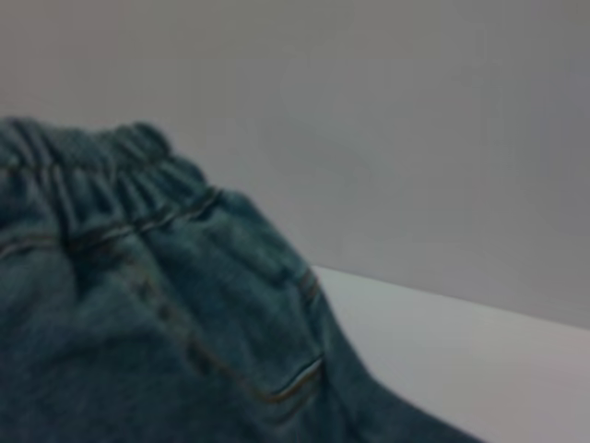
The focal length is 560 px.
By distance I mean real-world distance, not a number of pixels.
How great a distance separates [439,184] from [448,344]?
108mm

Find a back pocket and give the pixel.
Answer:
[268, 351]

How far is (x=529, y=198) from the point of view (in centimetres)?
34.8

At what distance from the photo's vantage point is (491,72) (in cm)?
32.3

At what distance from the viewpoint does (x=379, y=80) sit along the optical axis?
362 millimetres

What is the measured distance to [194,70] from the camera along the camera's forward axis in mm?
441

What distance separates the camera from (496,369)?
1.145ft

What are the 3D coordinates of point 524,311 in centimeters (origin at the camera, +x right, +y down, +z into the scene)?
(15.5, 6.2, 39.2)

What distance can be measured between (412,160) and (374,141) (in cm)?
2.9

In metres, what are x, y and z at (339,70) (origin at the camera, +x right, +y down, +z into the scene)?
(0.026, -0.102, 0.374)

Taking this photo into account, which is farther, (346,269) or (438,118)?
(346,269)

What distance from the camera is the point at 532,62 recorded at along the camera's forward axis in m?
0.310

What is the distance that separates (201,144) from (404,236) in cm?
19.0

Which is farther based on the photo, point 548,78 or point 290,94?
point 290,94

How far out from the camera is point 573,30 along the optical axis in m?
0.292

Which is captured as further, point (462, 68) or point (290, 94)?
point (290, 94)

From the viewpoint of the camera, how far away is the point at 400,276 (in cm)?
43.6

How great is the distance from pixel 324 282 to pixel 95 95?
0.893 ft
